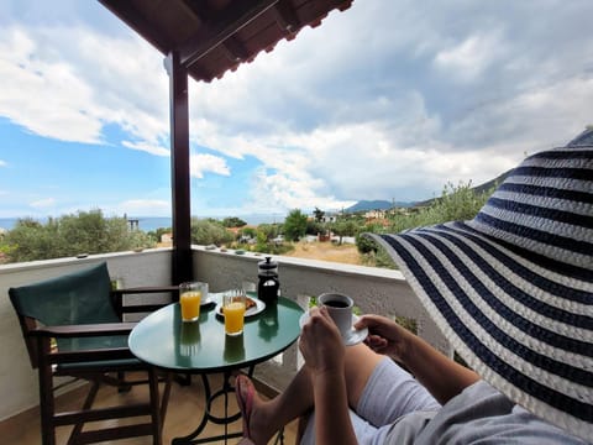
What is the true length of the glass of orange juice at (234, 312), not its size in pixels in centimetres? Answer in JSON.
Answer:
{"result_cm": 13.1}
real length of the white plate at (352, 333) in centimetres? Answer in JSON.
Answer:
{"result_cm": 14.2}
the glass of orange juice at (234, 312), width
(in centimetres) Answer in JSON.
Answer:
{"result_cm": 6.2}
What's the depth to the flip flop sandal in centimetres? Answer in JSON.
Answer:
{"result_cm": 84.0}
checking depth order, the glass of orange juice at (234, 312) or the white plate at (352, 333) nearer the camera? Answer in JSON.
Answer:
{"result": "white plate"}
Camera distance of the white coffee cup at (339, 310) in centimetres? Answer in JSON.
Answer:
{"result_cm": 56.4}
